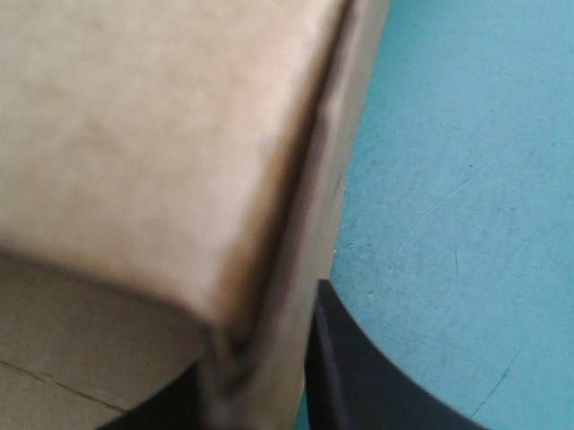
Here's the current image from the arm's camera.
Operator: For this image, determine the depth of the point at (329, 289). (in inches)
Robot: Roughly 4.3 inches from the viewpoint.
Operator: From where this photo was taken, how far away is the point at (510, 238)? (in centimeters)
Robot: Around 23.1 centimeters.
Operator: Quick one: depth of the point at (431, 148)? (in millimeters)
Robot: Maybe 253 millimeters.
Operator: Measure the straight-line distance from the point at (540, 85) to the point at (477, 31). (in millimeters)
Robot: Approximately 52 millimeters.
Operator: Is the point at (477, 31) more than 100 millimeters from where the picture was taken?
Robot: yes
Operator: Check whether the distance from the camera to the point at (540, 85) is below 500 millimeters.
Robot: yes
